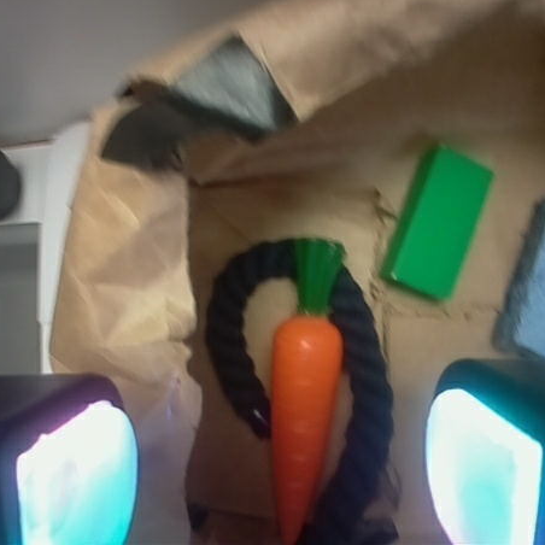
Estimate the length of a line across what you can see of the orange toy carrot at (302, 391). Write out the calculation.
Physical size ≈ 2.6 cm
Edges: (272, 389), (337, 394)
Size in the image = √((337 − 272)² + (394 − 389)²) = 65 px
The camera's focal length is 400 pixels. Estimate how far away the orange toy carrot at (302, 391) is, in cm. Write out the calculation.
Distance from the camera = focal length × physical size ÷ size in the image = 400 × 2.6 ÷ 65 = 16.0 cm
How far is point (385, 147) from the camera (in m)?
0.180
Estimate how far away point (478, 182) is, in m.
0.166
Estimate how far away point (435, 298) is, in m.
0.165
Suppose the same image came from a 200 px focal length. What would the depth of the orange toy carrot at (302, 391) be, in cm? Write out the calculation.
Distance from the camera = focal length × physical size ÷ size in the image = 200 × 2.6 ÷ 65 = 8.0 cm
